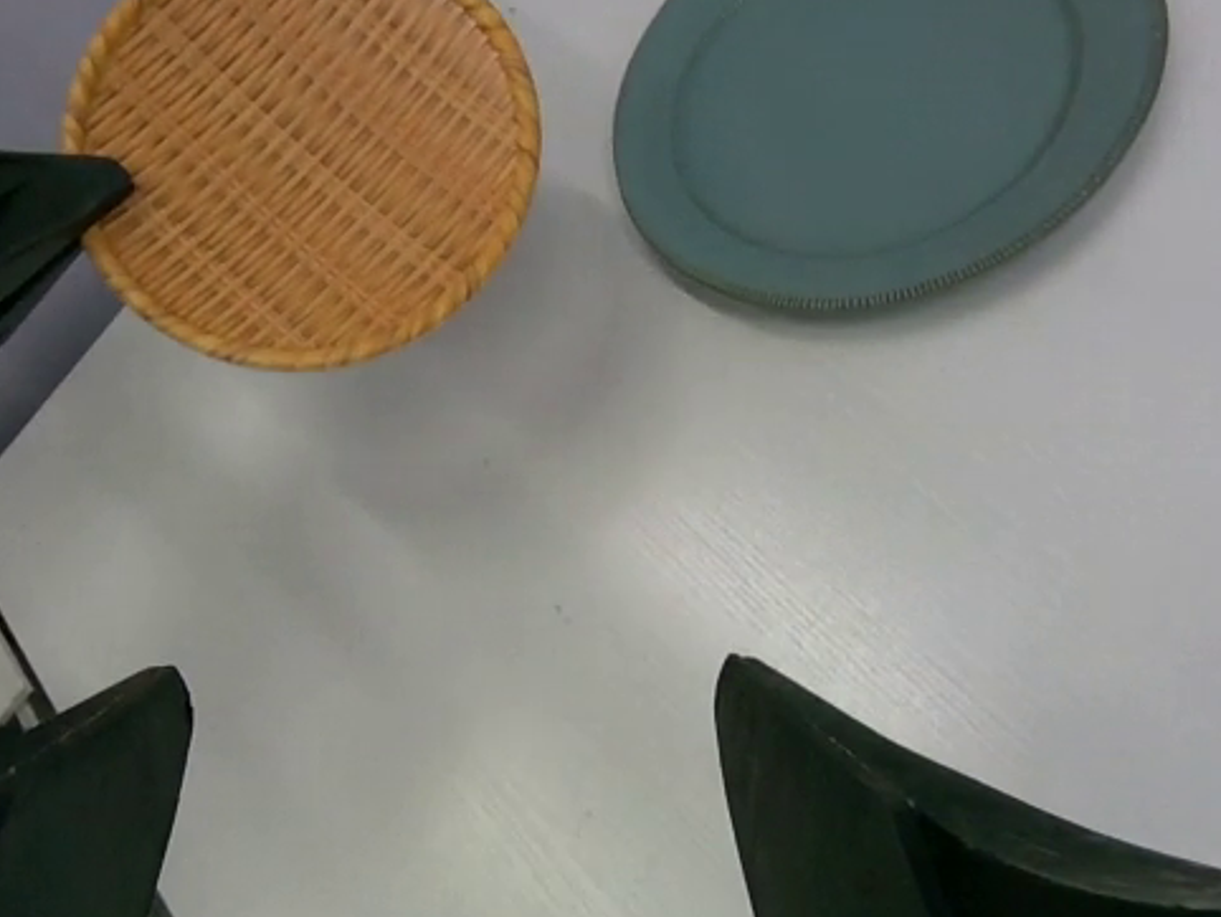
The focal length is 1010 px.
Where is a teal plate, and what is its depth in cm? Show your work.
Position in the image: (862, 120)
Opposite edges: (616, 124), (1141, 124)
Size in pixels = 1141 - 616 = 525 px
True size ≈ 21.1 cm
Distance = focal length * true size / size in pixels = 1010 * 21.1 / 525 = 40.6 cm
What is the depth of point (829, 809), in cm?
10.0
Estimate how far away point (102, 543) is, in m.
0.570
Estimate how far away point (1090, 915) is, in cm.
5.8
